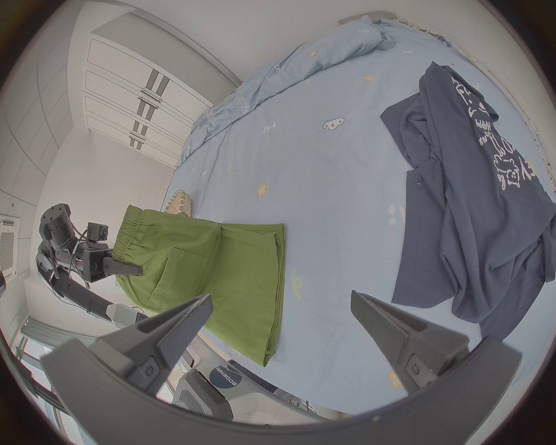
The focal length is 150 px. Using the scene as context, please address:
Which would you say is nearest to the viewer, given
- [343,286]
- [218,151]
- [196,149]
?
[343,286]

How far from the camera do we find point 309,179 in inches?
11.64

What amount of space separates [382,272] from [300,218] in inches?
6.54

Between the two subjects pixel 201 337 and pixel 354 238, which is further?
pixel 201 337

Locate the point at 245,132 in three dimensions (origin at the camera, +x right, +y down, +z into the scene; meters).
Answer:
(-0.125, -0.361, 0.537)

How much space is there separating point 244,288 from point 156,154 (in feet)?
8.51

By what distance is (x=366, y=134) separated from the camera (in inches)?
9.59

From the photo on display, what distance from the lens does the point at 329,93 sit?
1.087ft

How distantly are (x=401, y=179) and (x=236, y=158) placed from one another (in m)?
0.49

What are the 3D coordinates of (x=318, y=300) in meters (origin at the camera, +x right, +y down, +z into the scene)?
(0.067, 0.123, 0.220)

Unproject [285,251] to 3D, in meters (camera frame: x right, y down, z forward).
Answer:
(0.016, 0.054, 0.283)

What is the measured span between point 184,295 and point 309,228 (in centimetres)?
28.8

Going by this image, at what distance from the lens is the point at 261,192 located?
0.37 metres

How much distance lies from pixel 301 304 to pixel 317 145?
323 mm

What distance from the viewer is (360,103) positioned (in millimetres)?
265

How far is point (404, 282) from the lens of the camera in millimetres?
154

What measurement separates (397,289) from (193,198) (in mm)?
770

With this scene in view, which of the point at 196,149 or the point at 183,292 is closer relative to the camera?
the point at 183,292

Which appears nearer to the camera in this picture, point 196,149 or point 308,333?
point 308,333

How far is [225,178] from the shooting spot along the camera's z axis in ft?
1.68

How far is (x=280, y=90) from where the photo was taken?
0.48 metres

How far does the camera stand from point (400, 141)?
0.20 meters

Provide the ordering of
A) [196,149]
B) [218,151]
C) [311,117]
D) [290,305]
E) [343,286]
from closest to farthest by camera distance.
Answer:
[343,286], [290,305], [311,117], [218,151], [196,149]
